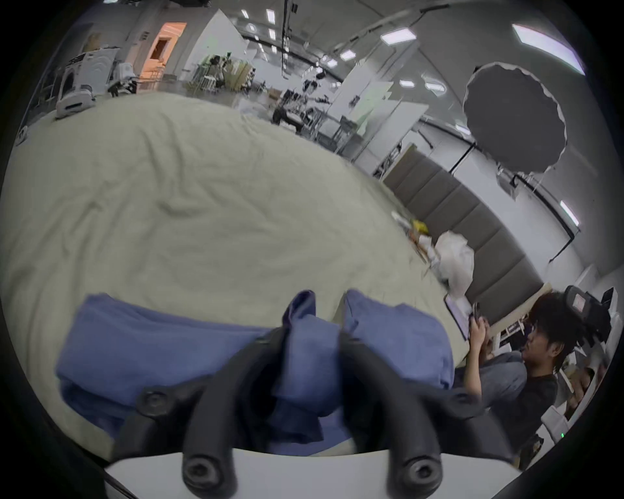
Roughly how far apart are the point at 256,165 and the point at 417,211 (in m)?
0.895

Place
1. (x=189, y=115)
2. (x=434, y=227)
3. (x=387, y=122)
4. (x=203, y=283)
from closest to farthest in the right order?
(x=203, y=283) < (x=189, y=115) < (x=434, y=227) < (x=387, y=122)

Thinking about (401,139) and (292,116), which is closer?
(401,139)

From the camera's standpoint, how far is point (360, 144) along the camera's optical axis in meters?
3.325

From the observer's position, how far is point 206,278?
0.155 meters

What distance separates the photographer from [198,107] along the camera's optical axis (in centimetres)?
49.3

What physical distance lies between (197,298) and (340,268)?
0.201 metres

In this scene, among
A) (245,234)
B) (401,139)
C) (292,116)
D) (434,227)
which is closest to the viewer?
(245,234)

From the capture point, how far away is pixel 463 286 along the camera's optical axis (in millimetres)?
514

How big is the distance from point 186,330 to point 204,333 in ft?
0.048

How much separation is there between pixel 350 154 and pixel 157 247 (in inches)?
162.78

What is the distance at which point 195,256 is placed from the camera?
0.529 ft

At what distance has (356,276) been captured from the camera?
287 millimetres

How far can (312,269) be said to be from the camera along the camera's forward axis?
0.246 m

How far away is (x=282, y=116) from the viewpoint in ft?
10.119

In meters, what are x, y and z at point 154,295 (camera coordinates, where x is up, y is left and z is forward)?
(-0.038, 0.132, 0.115)

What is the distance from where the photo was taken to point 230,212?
230mm

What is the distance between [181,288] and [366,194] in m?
0.694

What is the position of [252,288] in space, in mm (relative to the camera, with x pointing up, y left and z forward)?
(-39, 60, 177)

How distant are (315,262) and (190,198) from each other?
0.195m

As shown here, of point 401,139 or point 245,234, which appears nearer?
point 245,234

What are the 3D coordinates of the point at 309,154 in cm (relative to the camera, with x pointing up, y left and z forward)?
(38.3, 1.0, 67.5)

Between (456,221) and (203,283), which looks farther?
(456,221)
